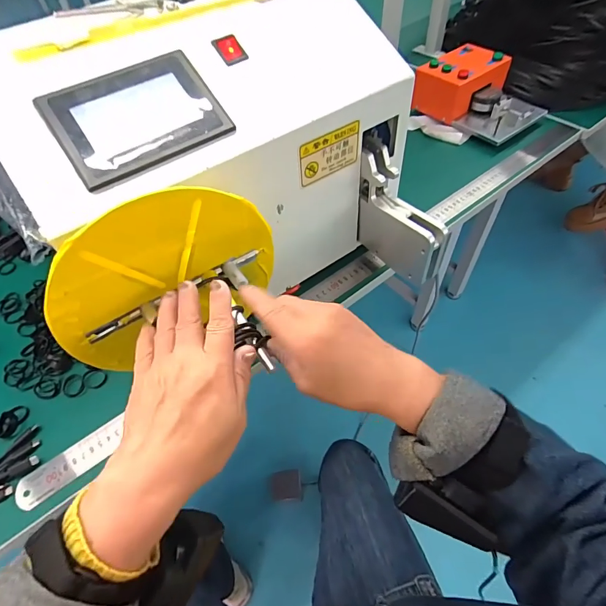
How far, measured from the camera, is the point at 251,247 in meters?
0.356

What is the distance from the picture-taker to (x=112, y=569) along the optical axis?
0.664ft

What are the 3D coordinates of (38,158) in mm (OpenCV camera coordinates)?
(-214, -117, 302)

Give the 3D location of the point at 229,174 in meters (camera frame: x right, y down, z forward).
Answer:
(-0.068, -0.120, 0.347)

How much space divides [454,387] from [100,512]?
0.776ft

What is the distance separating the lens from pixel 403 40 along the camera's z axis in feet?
3.356

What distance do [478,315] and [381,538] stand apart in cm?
98.2

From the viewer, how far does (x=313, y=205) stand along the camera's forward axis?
17.41 inches

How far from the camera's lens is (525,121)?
2.307 feet

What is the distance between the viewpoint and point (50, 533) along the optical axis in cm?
20.8

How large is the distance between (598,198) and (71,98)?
5.948 ft

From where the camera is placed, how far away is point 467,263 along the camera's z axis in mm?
1292

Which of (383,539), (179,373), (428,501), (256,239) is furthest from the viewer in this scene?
(383,539)

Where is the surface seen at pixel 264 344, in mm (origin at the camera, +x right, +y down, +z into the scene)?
(-30, 33, 294)

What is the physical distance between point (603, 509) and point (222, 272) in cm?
33.3

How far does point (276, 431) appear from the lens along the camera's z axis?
1.206 metres

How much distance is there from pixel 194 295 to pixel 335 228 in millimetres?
271

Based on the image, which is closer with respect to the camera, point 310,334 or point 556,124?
point 310,334

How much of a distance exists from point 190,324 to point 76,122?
20.5 cm

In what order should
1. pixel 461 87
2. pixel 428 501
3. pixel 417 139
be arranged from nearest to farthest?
pixel 428 501 → pixel 461 87 → pixel 417 139

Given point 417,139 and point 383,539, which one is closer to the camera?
point 383,539

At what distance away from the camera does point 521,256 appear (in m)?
1.651

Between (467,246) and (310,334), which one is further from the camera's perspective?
(467,246)
